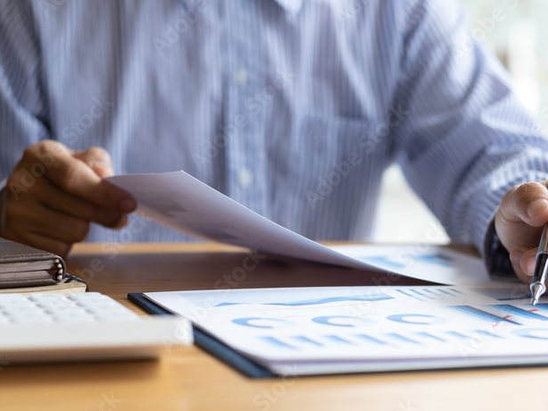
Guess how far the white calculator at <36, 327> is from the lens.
Around 60.8 cm.
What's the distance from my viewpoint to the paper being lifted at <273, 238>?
Maybe 84.0 cm.
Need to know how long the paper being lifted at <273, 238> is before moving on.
Somewhere around 30.8 cm.
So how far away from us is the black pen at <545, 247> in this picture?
79.1 cm.
